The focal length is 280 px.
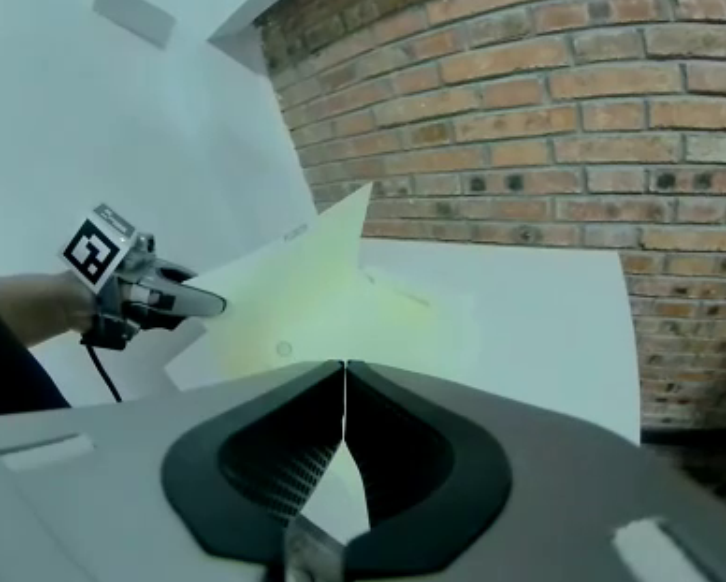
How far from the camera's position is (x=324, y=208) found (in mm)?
839

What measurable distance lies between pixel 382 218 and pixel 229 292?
1.657 ft

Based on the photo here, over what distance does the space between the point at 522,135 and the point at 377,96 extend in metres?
0.319

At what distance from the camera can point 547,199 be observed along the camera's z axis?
48.4cm

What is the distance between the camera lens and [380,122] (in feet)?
1.834

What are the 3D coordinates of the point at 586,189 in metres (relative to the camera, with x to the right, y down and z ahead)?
(0.426, -0.168, 0.430)

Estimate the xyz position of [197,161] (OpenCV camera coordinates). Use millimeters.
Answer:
(-482, -355, 673)

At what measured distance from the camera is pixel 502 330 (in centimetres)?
44.2

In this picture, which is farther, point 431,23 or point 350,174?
point 350,174

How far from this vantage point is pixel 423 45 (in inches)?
15.76

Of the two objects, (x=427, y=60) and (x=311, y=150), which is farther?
(x=311, y=150)

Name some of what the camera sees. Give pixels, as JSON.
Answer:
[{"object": "raised cover", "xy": [290, 300]}, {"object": "brick wall", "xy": [648, 92]}]

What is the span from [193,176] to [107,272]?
1.937 ft

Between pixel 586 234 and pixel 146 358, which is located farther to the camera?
pixel 146 358

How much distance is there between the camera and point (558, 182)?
17.73 inches

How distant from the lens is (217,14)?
391 millimetres

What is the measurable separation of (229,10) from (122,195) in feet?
1.733

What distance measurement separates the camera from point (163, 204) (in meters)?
0.640
